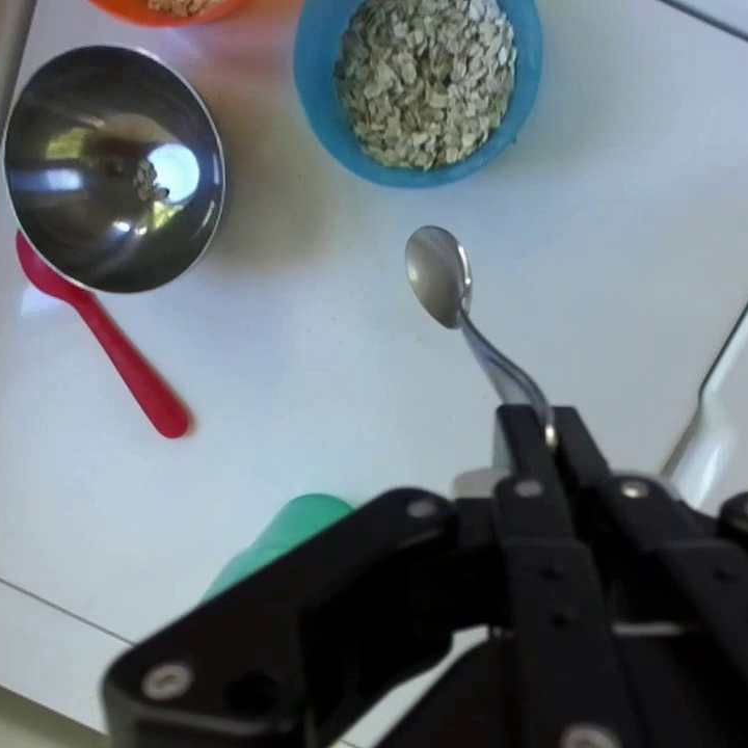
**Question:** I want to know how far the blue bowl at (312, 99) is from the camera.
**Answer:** 38.4 centimetres

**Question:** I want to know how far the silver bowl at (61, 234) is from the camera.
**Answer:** 40.0 centimetres

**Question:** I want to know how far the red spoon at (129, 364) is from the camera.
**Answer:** 46.6 centimetres

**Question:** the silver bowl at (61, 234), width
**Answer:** 10.8 centimetres

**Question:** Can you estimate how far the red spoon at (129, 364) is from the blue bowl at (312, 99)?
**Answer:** 19.7 centimetres

